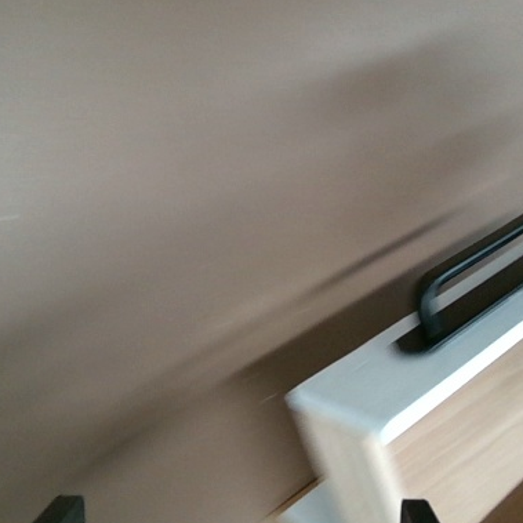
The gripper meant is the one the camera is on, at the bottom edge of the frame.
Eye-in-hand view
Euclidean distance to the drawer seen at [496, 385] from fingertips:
12 inches
